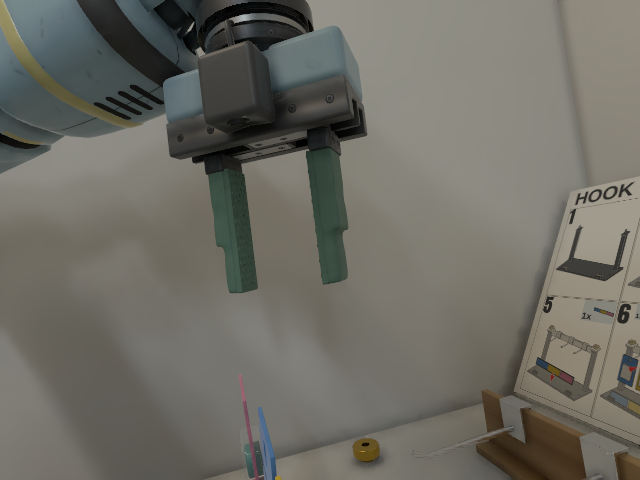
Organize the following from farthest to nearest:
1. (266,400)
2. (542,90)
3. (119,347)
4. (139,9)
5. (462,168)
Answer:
(542,90), (462,168), (266,400), (119,347), (139,9)

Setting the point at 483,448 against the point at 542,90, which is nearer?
the point at 483,448

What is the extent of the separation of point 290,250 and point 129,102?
258mm

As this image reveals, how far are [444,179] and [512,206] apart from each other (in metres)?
0.116

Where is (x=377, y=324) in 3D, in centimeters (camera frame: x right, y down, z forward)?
(7.4, 10.9, 49.1)

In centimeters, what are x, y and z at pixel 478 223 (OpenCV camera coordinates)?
(22.5, -2.3, 53.9)

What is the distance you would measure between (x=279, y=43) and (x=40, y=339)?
1.291 feet

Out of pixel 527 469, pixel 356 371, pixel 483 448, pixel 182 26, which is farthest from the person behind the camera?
pixel 356 371

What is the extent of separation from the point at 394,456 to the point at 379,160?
352 mm

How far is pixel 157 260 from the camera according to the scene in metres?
0.431

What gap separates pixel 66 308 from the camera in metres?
0.405

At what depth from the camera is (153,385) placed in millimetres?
421

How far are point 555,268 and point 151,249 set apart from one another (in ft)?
1.736

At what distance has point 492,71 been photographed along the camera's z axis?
56.3 centimetres

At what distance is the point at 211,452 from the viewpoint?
0.431 metres

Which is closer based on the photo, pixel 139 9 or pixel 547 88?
pixel 139 9

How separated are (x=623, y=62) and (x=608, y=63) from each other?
0.070 ft

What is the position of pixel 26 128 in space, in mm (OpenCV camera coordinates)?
(-200, -76, 259)

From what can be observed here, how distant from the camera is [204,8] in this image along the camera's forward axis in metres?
0.207

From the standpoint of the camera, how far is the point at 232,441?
438 millimetres

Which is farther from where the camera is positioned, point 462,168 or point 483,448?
point 462,168

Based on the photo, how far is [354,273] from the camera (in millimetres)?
488

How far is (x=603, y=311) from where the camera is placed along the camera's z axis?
442 mm
